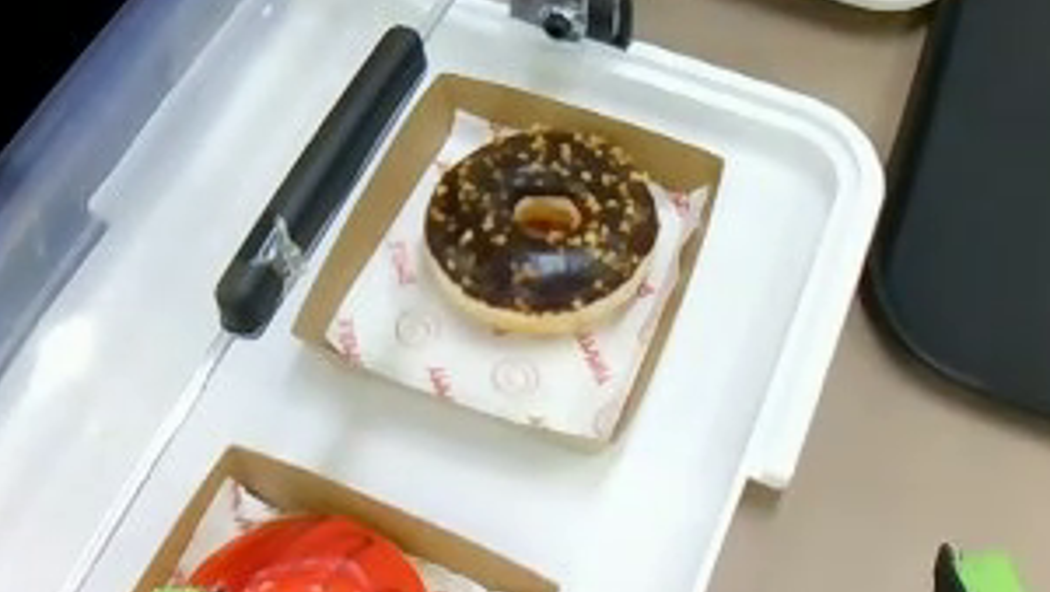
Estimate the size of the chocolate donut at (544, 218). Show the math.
Actual size: about 9.2 cm
Opposite edges: (425, 229), (656, 229)
Size in pixels = 656 - 425 = 231 px
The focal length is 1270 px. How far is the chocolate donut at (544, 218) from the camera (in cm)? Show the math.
Distance = focal length * actual size / size in pixels = 1270 * 9.2 / 231 = 50.6 cm
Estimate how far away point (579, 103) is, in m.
0.567
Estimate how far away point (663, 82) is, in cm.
55.5
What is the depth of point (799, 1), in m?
0.615
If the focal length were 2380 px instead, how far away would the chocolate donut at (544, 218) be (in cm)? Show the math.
Distance = focal length * actual size / size in pixels = 2380 * 9.2 / 231 = 94.8 cm
